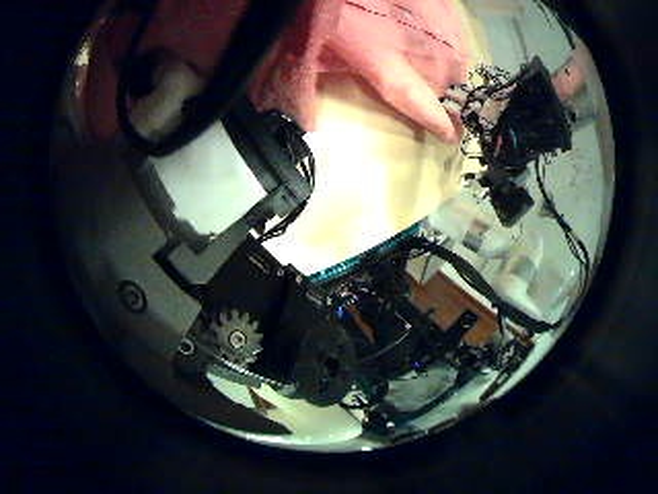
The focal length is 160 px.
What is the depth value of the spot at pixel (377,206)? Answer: The camera is 21.2 cm from the spot at pixel (377,206).
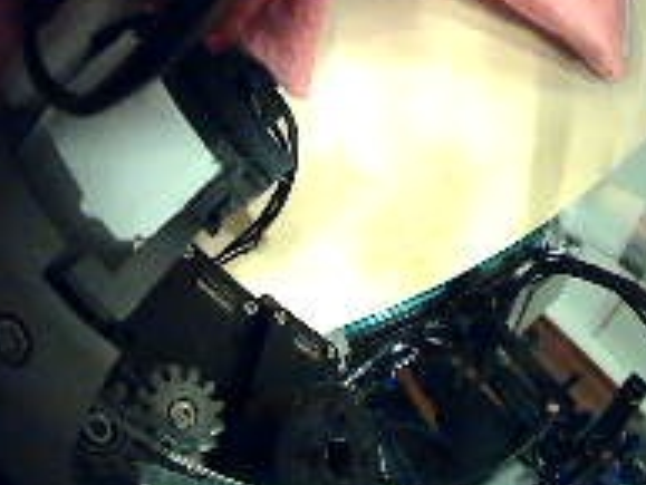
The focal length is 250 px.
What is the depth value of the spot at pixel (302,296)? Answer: The camera is 15.5 cm from the spot at pixel (302,296).
